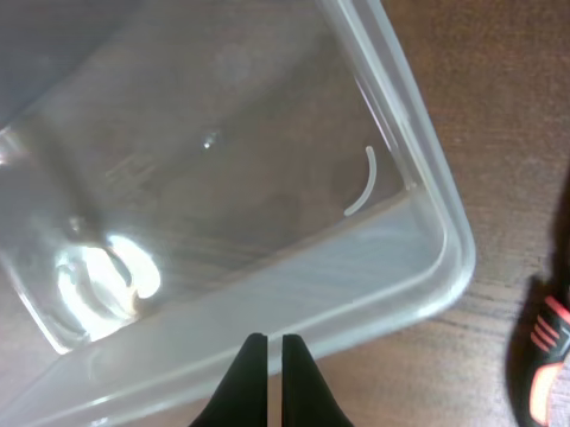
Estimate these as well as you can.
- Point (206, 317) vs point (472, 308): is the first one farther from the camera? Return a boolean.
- True
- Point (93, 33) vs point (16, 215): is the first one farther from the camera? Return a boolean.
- False
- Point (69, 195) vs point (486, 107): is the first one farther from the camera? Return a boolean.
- True
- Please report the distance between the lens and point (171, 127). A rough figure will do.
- Approximately 227 mm.
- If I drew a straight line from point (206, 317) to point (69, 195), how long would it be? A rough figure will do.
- Approximately 125 mm.
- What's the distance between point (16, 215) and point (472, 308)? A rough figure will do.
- Approximately 308 mm.
